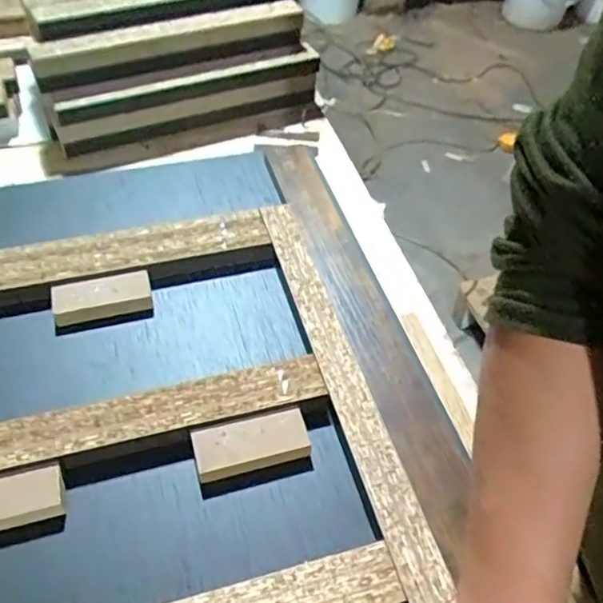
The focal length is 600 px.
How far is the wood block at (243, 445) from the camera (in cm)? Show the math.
Opposite edges: (194, 458), (307, 432)
Actual size ≈ 8.3 cm
Size in pixels = √((307 − 194)² + (458 − 432)²) = 116 px
Distance = focal length × actual size / size in pixels = 600 × 8.3 / 116 = 42.9 cm
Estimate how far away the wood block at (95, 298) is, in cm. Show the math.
Opposite edges: (51, 308), (151, 289)
Actual size ≈ 8.5 cm
Size in pixels = √((151 − 51)² + (308 − 289)²) = 102 px
Distance = focal length × actual size / size in pixels = 600 × 8.5 / 102 = 50.0 cm
